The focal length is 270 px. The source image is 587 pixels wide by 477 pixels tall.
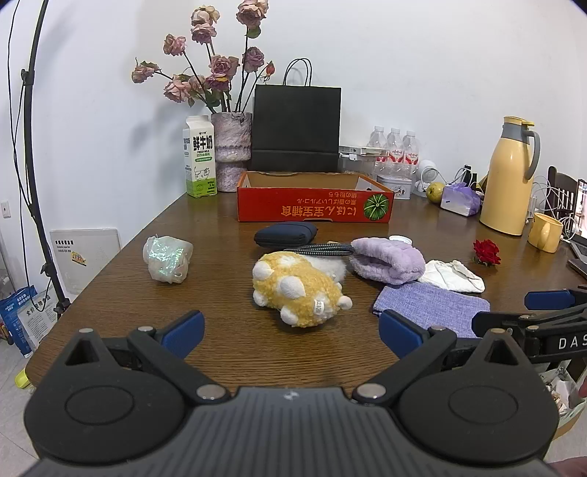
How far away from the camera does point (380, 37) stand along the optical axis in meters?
0.713

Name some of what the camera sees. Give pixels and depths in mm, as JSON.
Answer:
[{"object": "red cardboard box", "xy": [314, 209], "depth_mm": 544}, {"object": "dark zip case", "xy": [286, 234], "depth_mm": 361}, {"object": "yellow plush toy", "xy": [299, 290], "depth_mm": 228}]

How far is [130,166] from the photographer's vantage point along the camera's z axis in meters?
0.834

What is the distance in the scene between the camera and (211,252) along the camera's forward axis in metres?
0.412

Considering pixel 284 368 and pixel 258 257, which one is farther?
pixel 258 257

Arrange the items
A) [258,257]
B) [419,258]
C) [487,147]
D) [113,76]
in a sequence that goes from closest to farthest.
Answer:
1. [419,258]
2. [258,257]
3. [113,76]
4. [487,147]

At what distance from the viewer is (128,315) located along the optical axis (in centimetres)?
25.7

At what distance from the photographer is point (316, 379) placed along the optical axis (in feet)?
0.666

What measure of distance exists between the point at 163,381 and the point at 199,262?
337 mm

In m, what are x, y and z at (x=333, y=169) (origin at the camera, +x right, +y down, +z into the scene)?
(0.120, -0.221, 0.783)

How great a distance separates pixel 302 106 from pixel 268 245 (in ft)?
1.741

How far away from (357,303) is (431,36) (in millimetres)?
1036

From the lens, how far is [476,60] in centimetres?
73.0

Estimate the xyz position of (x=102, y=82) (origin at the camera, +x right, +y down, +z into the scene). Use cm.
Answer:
(-70.2, -59.6, 69.3)

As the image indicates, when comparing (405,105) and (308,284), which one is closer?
(308,284)

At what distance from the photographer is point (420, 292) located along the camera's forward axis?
1.005 ft

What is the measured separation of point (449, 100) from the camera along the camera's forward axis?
80.7 cm

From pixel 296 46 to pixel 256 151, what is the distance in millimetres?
396
